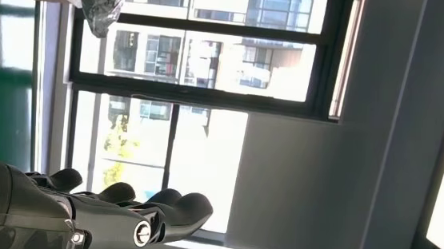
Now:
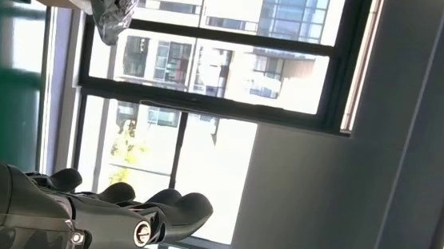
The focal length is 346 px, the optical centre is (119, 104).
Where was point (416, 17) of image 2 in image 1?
[399, 3]
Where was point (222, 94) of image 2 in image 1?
[212, 85]
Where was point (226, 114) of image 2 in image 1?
[217, 105]
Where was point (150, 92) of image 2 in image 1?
[141, 86]
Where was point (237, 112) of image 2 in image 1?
[228, 103]
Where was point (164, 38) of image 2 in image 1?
[153, 32]
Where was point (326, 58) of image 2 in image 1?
[313, 47]
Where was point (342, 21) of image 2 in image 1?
[328, 10]
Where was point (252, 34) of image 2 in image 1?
[240, 25]
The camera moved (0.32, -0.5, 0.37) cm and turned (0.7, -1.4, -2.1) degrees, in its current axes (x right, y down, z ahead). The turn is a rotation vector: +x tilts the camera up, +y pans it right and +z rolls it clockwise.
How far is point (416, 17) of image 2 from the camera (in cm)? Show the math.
Same point in image 1: (399, 3)
Lens distortion: small
Corrected for the turn = (399, 3) rotated by (-0.7, 1.4, 2.1) degrees = (416, 16)
Shift in y = 16 - 17 = -1 px, too small to triangulate
Estimated depth ~ 207.4 cm
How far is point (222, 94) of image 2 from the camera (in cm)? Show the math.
Same point in image 1: (212, 85)
Lens distortion: small
Corrected for the turn = (212, 85) rotated by (-0.7, 1.4, 2.1) degrees = (222, 93)
Shift in y = 93 - 94 = -1 px, too small to triangulate
Estimated depth ~ 247.6 cm
